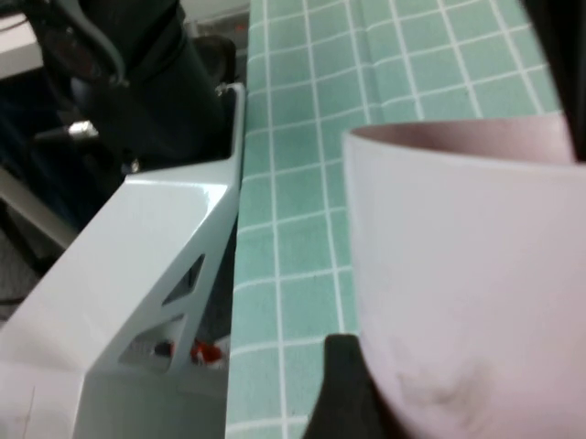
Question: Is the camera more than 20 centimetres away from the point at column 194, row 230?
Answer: yes

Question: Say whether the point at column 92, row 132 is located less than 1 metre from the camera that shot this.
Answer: yes

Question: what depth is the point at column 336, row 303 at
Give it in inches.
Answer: About 13.7 inches from the camera.

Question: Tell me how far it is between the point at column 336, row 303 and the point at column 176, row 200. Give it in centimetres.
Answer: ~16.4 centimetres

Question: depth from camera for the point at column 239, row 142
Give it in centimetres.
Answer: Estimated at 44.4 centimetres.

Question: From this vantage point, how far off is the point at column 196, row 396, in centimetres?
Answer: Around 59.8 centimetres.

